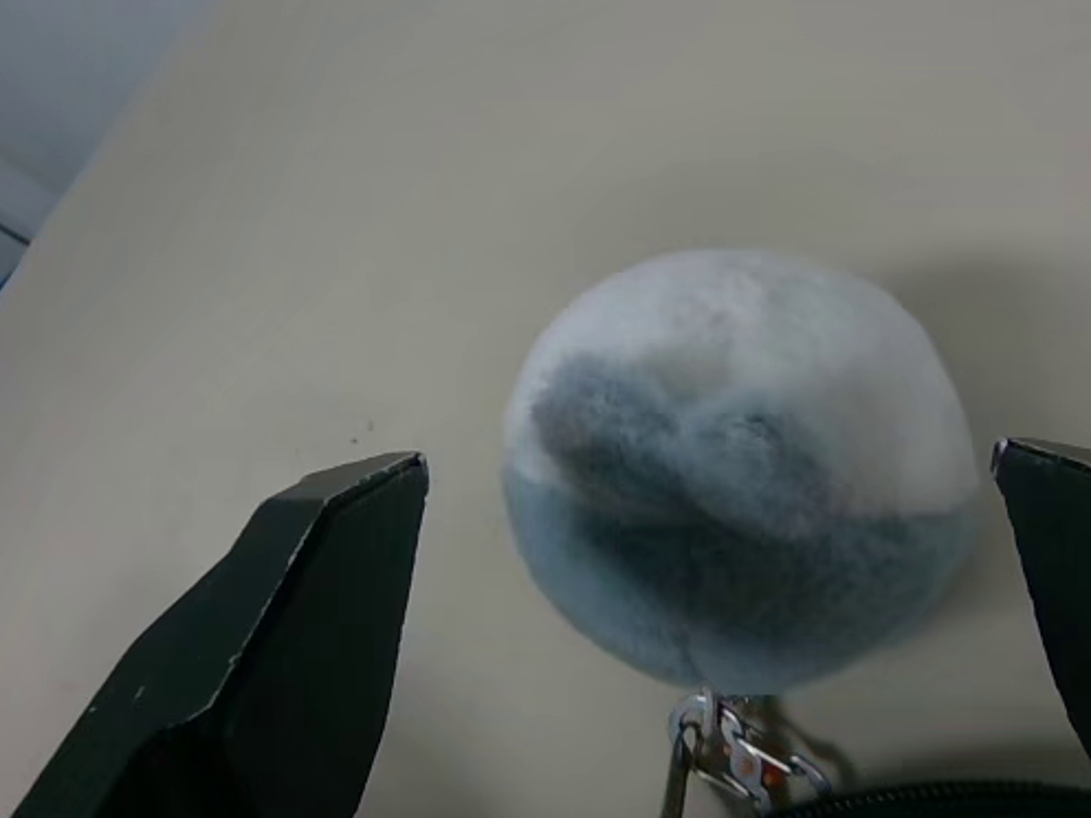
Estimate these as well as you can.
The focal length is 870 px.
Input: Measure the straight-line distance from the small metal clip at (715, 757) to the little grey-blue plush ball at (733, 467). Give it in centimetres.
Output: Straight line: 6.8 cm.
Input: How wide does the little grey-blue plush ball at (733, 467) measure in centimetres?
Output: About 6.2 cm.
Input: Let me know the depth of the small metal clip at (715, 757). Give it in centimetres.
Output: It's 14.4 cm away.
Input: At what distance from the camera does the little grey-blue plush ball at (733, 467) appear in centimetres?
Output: Approximately 10.2 cm.
